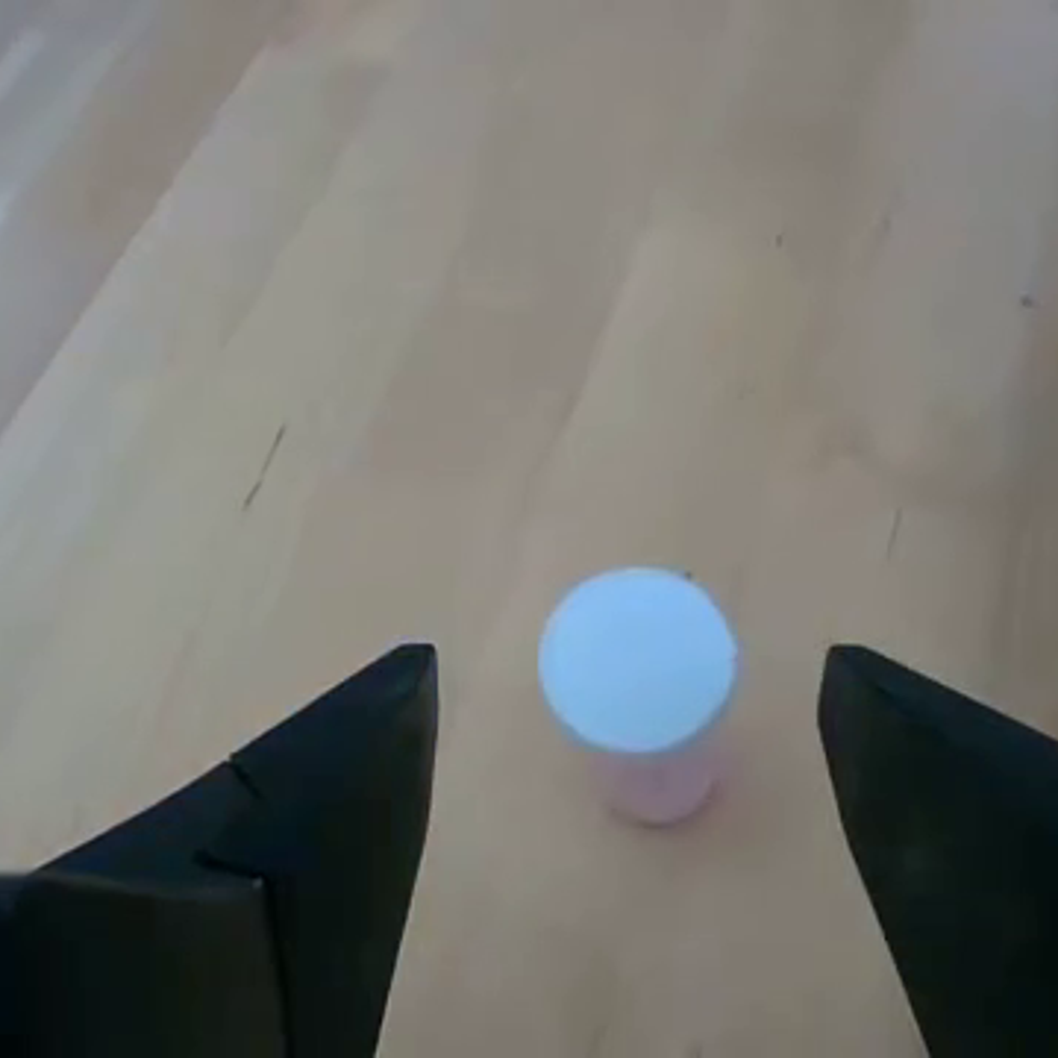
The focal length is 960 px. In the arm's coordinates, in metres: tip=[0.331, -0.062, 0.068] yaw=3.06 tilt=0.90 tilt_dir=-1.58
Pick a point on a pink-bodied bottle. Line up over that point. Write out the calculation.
Pink-bodied bottle: pixel (642, 686)
Where the gripper would land: (630, 752)
Gap right in the image ≈ 0.002 m
Gap up in the image ≈ 0.008 m
Image right, in the arm's axes = (cos(yaw), sin(yaw)) = (cos(3.06), sin(3.06)) = (-0.997, 0.082)
Image up, in the arm's axes = (-sin(yaw), cos(yaw)) = (-0.082, -0.997)
Move = gap right × image right + gap up × image up = 0.002 × (-0.997, 0.082) + 0.008 × (-0.082, -0.997) = (-0.003, -0.008) m
New position = tip + move = (0.331, -0.062) + (-0.003, -0.008) = (0.328, -0.070) m
Length of the move = √((-0.003)² + (-0.008)²) = 0.009 m
Lined up before moving (within 0.02 m)? 0.009 < 0.02, so yes
